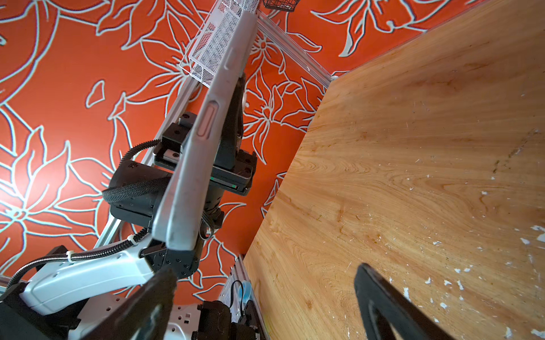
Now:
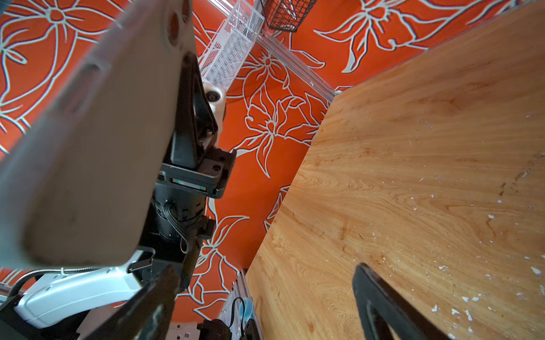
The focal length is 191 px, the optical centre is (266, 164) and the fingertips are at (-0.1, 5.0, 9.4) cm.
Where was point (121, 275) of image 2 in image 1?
[133, 260]
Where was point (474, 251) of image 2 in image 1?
[467, 226]
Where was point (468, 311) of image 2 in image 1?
[460, 281]
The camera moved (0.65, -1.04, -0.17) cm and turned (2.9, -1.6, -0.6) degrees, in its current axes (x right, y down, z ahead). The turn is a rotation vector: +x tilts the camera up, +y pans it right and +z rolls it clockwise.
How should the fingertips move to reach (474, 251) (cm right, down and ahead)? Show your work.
Same point in image 1: (467, 226)
Lens distortion: small, but non-square pixels can throw off triangulation
Estimated depth ≈ 21.2 cm
Right of the camera ≈ 23.1 cm
Down from the camera ≈ 9.0 cm
From the fingertips = (right, down, depth) − fingertips = (23.1, 9.0, 21.2) − (-0.1, 5.0, 9.4) = (23.2, 4.0, 11.8) cm
Between the fingers? no
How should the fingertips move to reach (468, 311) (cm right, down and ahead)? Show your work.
Same point in image 1: (460, 281)
Lens distortion: small, but non-square pixels can throw off triangulation
Estimated depth ≈ 19.5 cm
Right of the camera ≈ 20.7 cm
Down from the camera ≈ 14.1 cm
From the fingertips = (right, down, depth) − fingertips = (20.7, 14.1, 19.5) − (-0.1, 5.0, 9.4) = (20.8, 9.1, 10.1) cm
Between the fingers? no
